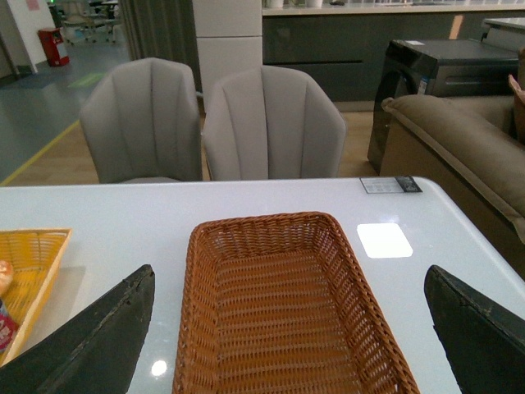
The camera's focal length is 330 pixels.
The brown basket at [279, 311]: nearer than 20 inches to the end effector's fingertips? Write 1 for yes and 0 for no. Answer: 1
